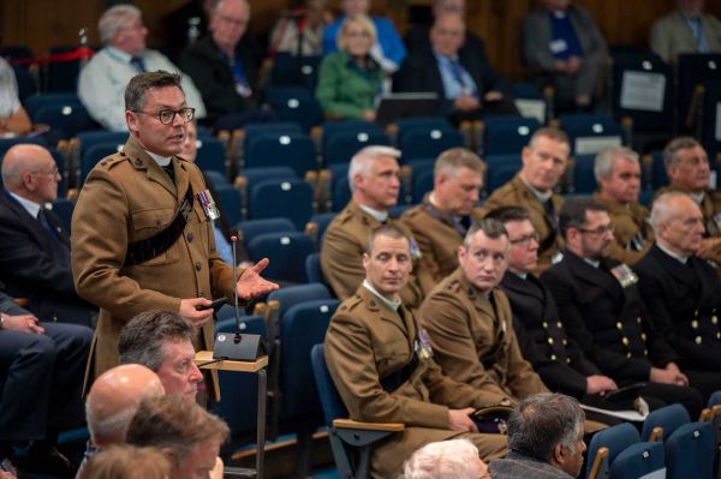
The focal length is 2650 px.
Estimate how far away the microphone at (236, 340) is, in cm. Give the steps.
Edges: (236, 236), (219, 359)
Real size across the line of sight ≈ 32.3 cm
Apparent size = √((236 − 219)² + (359 − 236)²) = 124 px
Depth = focal length × real size / apparent size = 2650 × 32.3 / 124 = 690.3 cm
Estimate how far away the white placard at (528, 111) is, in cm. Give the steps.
Edges: (515, 105), (546, 105)
Real size across the line of sight ≈ 21.0 cm
Apparent size = 546 − 515 = 31 px
Depth = focal length × real size / apparent size = 2650 × 21.0 / 31 = 1795.2 cm
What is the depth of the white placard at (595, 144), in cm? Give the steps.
Edges: (574, 146), (622, 143)
Real size across the line of sight ≈ 29.9 cm
Apparent size = √((622 − 574)² + (146 − 143)²) = 48 px
Depth = focal length × real size / apparent size = 2650 × 29.9 / 48 = 1650.7 cm
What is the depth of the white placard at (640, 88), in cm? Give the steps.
Edges: (620, 91), (665, 91)
Real size across the line of sight ≈ 31.2 cm
Apparent size = 665 − 620 = 45 px
Depth = focal length × real size / apparent size = 2650 × 31.2 / 45 = 1837.3 cm
